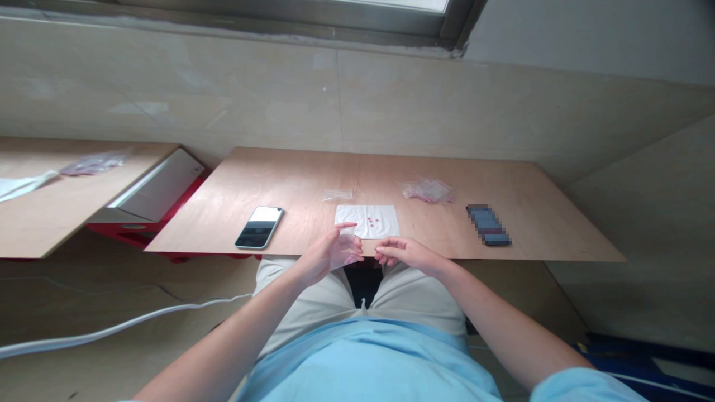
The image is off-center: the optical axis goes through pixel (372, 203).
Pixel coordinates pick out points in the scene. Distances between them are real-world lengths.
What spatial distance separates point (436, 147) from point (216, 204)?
0.762 meters

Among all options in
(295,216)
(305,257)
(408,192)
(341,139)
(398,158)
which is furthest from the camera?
(398,158)

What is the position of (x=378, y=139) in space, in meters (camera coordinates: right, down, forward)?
(0.022, -0.307, 0.656)

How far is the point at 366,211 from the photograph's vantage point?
1.752 feet

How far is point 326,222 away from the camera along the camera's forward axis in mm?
500

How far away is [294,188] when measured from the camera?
57.2 cm

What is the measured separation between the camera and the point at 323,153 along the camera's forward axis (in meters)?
0.714

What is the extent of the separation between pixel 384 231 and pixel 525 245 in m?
0.386

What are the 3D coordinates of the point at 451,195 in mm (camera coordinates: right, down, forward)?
(262, -35, 606)

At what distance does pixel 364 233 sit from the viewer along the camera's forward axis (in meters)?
0.486

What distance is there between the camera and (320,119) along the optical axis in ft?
1.962

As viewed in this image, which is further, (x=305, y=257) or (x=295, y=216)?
(x=295, y=216)

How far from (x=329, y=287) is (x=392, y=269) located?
18.1 cm

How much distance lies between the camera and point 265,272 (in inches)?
16.66

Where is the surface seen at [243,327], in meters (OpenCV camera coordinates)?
(-0.177, 0.223, 0.248)

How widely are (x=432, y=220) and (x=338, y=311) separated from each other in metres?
0.375

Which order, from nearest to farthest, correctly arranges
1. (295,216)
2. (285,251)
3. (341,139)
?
(285,251) → (295,216) → (341,139)

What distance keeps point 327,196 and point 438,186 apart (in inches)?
14.36

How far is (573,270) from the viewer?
884 millimetres

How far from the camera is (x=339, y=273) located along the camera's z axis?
523 mm

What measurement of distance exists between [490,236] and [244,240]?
62.5 centimetres

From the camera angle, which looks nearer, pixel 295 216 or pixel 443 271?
pixel 443 271
